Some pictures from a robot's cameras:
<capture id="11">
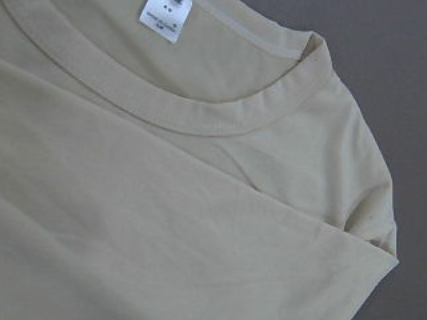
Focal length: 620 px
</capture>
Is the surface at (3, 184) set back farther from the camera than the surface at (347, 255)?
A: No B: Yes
A
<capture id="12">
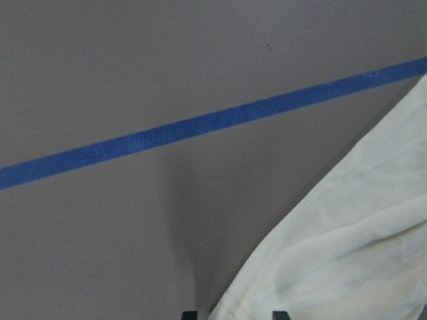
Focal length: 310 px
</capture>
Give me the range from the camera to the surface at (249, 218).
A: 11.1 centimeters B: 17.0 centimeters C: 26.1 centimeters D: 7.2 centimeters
B
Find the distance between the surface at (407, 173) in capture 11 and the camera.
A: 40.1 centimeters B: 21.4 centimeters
A
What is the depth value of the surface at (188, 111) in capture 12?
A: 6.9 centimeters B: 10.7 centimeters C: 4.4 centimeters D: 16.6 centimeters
D
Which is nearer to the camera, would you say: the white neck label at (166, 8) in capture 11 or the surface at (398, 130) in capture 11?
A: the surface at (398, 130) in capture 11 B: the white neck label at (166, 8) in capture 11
B
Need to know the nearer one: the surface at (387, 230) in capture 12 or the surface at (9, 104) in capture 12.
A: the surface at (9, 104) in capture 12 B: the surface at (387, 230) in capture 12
A
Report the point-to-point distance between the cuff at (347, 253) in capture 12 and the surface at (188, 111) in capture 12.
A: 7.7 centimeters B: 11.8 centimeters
B
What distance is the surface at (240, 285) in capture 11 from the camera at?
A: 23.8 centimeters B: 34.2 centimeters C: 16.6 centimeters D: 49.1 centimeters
B
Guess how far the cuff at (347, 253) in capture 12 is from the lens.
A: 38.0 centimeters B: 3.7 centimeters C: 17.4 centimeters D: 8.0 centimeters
C
